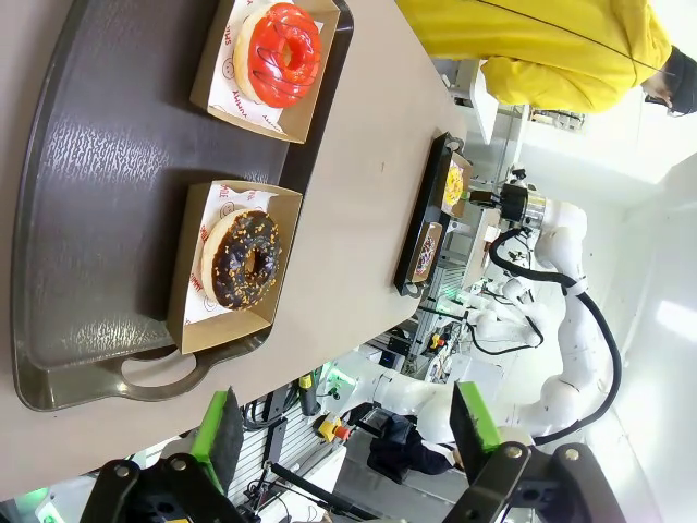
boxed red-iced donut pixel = (281,53)
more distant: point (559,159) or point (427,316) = point (559,159)
